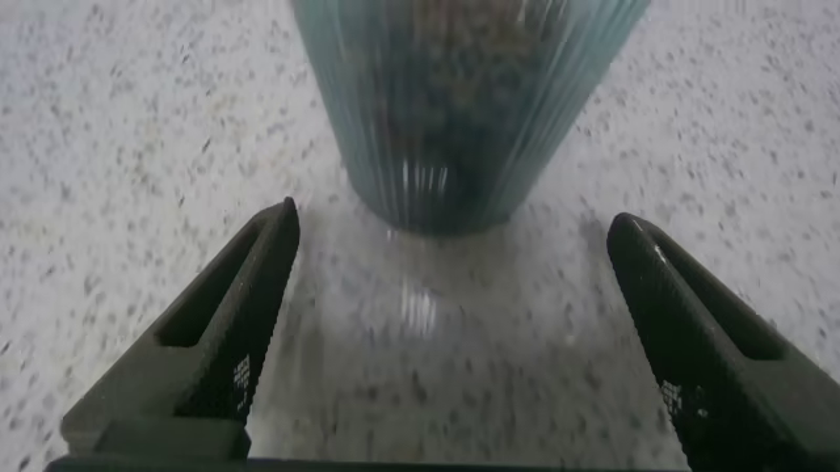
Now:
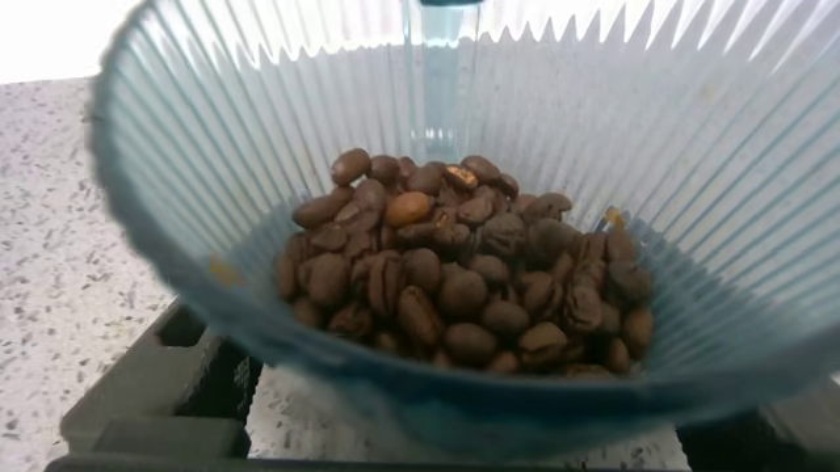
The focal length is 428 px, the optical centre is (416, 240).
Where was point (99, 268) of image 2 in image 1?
[123, 78]
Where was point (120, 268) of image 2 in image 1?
[142, 79]
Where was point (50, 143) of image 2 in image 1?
out of view
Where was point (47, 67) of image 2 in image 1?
out of view
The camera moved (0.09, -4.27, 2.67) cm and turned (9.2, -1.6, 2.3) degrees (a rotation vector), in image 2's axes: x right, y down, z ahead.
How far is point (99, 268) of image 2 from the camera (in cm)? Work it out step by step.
In image 1: (123, 78)
Lens distortion: small
Without the rotation = (123, 78) rotated by (-9.2, 1.6, -2.3) degrees = (148, 166)
Shift in y = 166 - 268 = -102 px
Pixels from centre = 166 - 240 = -74 px
Depth = (focal length * move down - pixels from centre * move ahead) / shift = (428 * (-4.27) - (-74) * 2.67) / (-102) = (-1827.56 - (-197.58)) / (-102) = -1629.98 / (-102) = 16.0 cm
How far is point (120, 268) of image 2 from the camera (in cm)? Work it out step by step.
In image 1: (142, 79)
Lens distortion: small
Without the rotation = (142, 79) rotated by (-9.2, 1.6, -2.3) degrees = (165, 166)
Shift in y = 166 - 268 = -102 px
Pixels from centre = 166 - 240 = -74 px
Depth = (focal length * move down - pixels from centre * move ahead) / shift = (428 * (-4.27) - (-74) * 2.67) / (-102) = (-1827.56 - (-197.58)) / (-102) = -1629.98 / (-102) = 16.0 cm
